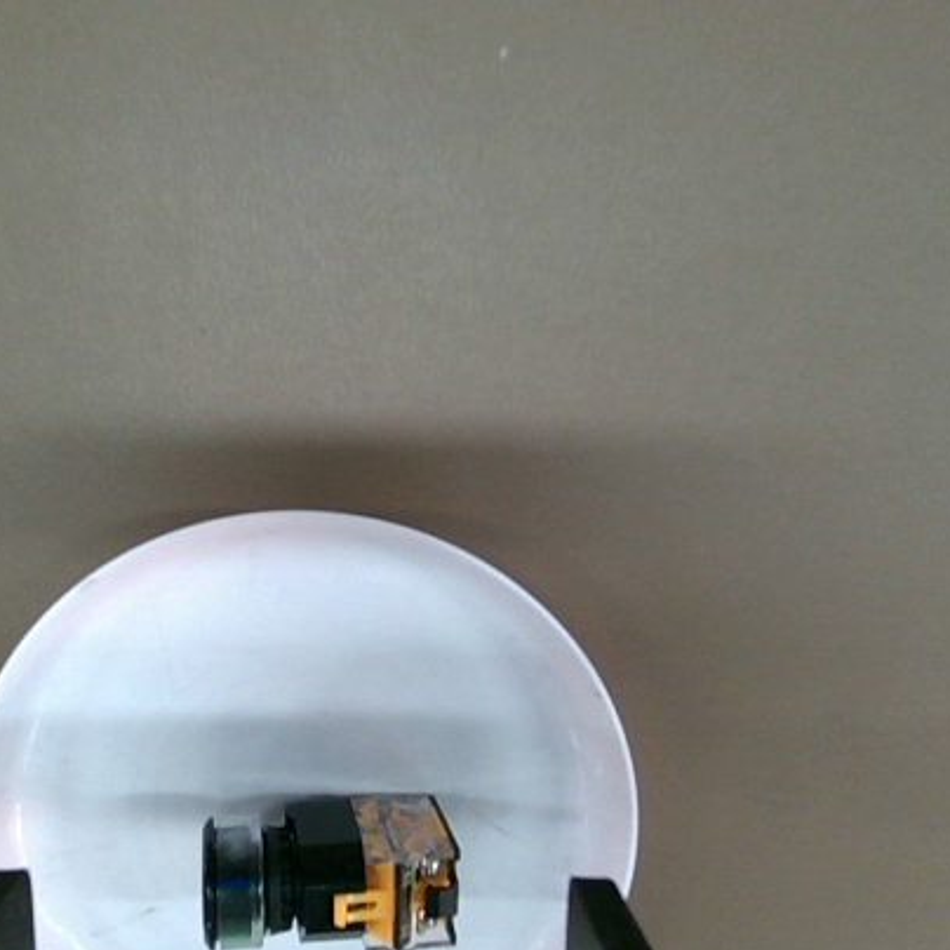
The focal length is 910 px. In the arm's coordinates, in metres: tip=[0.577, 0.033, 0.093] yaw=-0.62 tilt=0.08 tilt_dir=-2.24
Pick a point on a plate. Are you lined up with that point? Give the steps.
Plate: at (255, 659)
Going straight down, the gripper lands at: (327, 710)
Error right in the picture ≈ -0.020 m
Error up in the picture ≈ 0.015 m
Picture right, in the arm's axes = (cos(yaw), sin(yaw)) = (cos(-0.62), sin(-0.62)) = (0.814, -0.581)
Picture up, in the arm's axes = (-sin(yaw), cos(yaw)) = (0.581, 0.814)
Move = error right × picture right + error up × picture up = -0.020 × (0.814, -0.581) + 0.015 × (0.581, 0.814) = (-0.008, 0.024) m
Target = tip + move = (0.577, 0.033) + (-0.008, 0.024) = (0.569, 0.057) m
Distance to move = √((-0.008)² + 0.024²) = 0.025 m
Lined up (within 0.02 m)? 0.025 ≥ 0.02, so no
